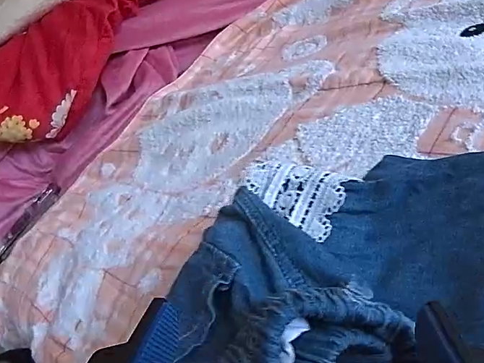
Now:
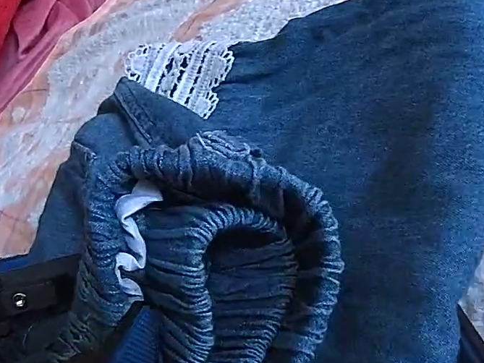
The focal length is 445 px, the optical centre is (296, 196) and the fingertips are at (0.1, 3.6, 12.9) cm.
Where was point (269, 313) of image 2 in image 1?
out of view
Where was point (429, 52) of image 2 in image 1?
out of view
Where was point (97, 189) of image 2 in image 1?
[276, 320]
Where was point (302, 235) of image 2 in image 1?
[401, 353]
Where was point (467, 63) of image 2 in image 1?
out of view
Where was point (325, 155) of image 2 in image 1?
[414, 288]
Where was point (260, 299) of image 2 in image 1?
out of view
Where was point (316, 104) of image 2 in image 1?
[410, 246]
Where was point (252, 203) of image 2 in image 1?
[375, 332]
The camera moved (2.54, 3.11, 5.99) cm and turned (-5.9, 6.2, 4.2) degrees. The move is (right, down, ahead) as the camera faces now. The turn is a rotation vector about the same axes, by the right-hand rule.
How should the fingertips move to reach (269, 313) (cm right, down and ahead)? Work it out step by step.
Match in image 1: out of view, so can't triangulate
Depth ≈ 10.8 cm
Right of the camera = (x - centre x) * depth / focal length = (269 - 296) * 10.8 / 445 = -0.7 cm
Down from the camera = (y - centre y) * depth / focal length = (313 - 196) * 10.8 / 445 = 2.8 cm
Offset = (right, down, depth) - fingertips = (-0.7, 2.8, 10.8) - (0.1, 3.6, 12.9) = (-0.8, -0.8, -2.1) cm
Between the fingers? maybe
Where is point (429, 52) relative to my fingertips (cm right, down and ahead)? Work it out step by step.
Match in image 1: out of view, so can't triangulate
Depth ≈ 13.1 cm
Right of the camera ≈ 4.2 cm
Down from the camera ≈ -4.6 cm
Offset = (right, down, depth) - fingertips = (4.2, -4.6, 13.1) - (0.1, 3.6, 12.9) = (4.1, -8.2, 0.2) cm
Between the fingers? no
